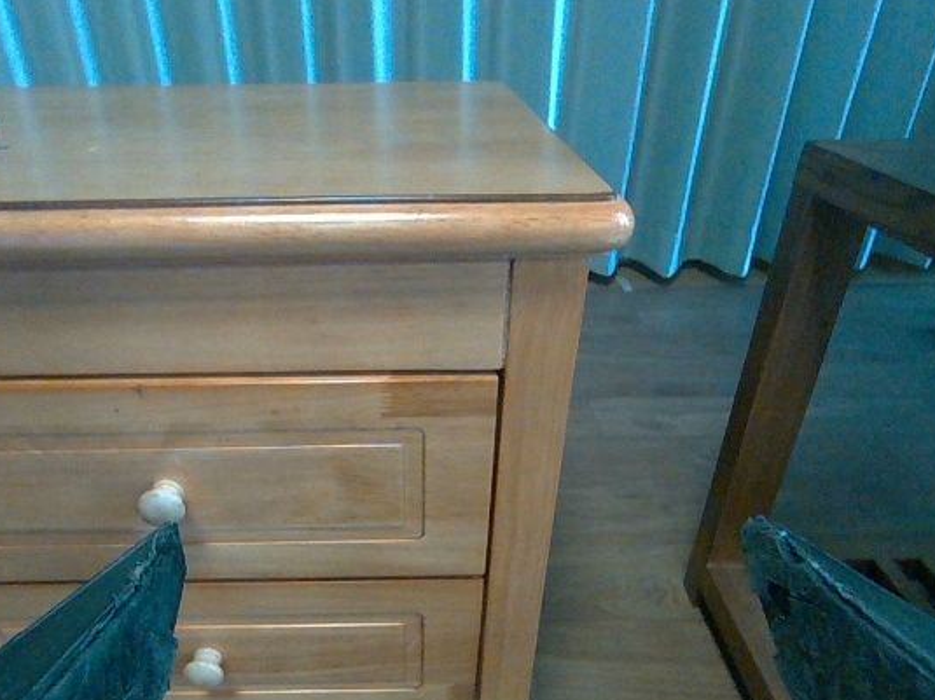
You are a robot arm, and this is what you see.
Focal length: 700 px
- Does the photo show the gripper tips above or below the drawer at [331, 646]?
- above
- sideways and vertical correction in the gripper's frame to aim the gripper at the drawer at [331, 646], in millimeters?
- left 56 mm and down 324 mm
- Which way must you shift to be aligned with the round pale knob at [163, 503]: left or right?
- left
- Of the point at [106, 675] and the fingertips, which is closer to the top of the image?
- the fingertips
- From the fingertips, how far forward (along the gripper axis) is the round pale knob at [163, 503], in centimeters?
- 22.6 cm
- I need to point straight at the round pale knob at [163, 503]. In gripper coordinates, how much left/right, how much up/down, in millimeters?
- left 141 mm and down 181 mm
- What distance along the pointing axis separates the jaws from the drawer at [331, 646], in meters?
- 0.246 m
